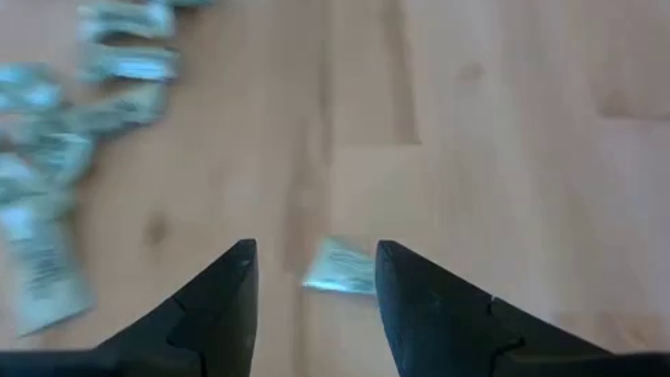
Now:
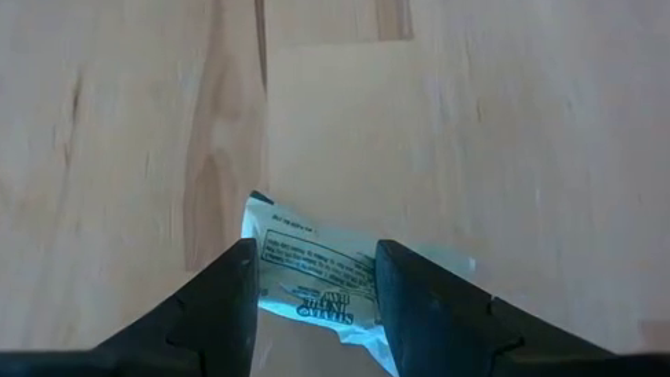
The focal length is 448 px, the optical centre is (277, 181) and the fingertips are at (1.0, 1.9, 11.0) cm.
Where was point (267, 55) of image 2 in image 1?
[331, 151]
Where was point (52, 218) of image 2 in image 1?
[203, 241]
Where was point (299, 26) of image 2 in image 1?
[351, 134]
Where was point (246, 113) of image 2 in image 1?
[317, 184]
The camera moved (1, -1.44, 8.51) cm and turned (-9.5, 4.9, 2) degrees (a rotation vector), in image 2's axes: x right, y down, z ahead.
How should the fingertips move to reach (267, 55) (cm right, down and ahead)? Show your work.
Match in image 1: (331, 151)
Lens distortion: small
With the camera's turn undone = (331, 151) rotated by (9.5, -4.9, -2) degrees = (291, 74)
Shift in x = 291 - 267 = 24 px
Pixels from centre = 291 - 277 = 14 px
Depth = (focal length * move right - pixels from centre * move ahead) / shift = (448 * 1 - 14 * 8.51) / 24 = (448 - 119.14) / 24 = 328.86 / 24 = 13.7 cm
Right of the camera = (x - centre x) * depth / focal length = (267 - 277) * 13.7 / 448 = -0.3 cm
Down from the camera = (y - centre y) * depth / focal length = (55 - 181) * 13.7 / 448 = -3.9 cm
Offset = (right, down, depth) - fingertips = (-0.3, -3.9, 13.7) - (1.0, 1.9, 11.0) = (-1.3, -5.8, 2.7) cm
Between the fingers? no
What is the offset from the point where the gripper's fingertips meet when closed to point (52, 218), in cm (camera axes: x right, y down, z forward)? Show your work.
Match in image 1: (203, 241)
Lens distortion: small
With the camera's turn undone = (203, 241) rotated by (9.5, -4.9, -2) degrees = (165, 170)
Shift in x = 165 - 52 = 113 px
Pixels from centre = 165 - 277 = -112 px
Depth = (focal length * move right - pixels from centre * move ahead) / shift = (448 * 1 - (-112) * 8.51) / 113 = (448 - (-953.12)) / 113 = 1401.12 / 113 = 12.4 cm
Right of the camera = (x - centre x) * depth / focal length = (52 - 277) * 12.4 / 448 = -6.2 cm
Down from the camera = (y - centre y) * depth / focal length = (218 - 181) * 12.4 / 448 = 1.0 cm
Offset = (right, down, depth) - fingertips = (-6.2, 1.0, 12.4) - (1.0, 1.9, 11.0) = (-7.2, -0.9, 1.4) cm
Between the fingers? no
